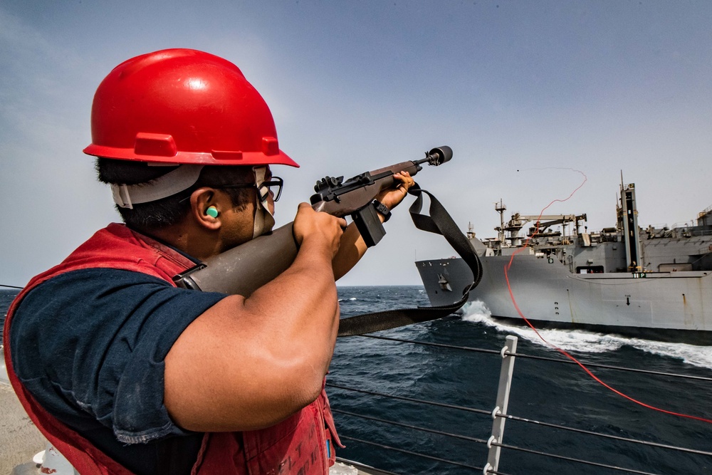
**What's the distance to the red hard hat at <182, 113> from the camera position?
A. 862 millimeters
B. 239 millimeters
C. 562 millimeters
D. 366 millimeters**
C.

**How far into the scene is the rifle at <282, 242>, counting from the camera?
A. 317 millimeters
B. 629 millimeters**
B.

